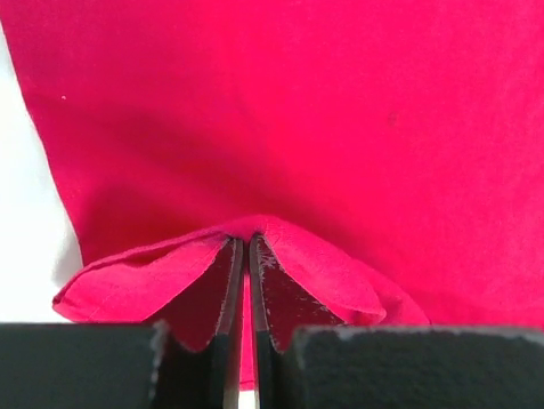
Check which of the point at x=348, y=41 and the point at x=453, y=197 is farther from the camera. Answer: The point at x=453, y=197.
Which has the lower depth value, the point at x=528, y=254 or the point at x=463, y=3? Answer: The point at x=463, y=3.
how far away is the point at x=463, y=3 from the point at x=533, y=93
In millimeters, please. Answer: 81 millimeters.
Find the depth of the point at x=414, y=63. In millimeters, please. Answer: 258 millimeters.
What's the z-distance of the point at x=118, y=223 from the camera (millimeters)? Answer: 235 millimeters.
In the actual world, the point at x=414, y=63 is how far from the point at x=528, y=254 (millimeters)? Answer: 178 millimeters.
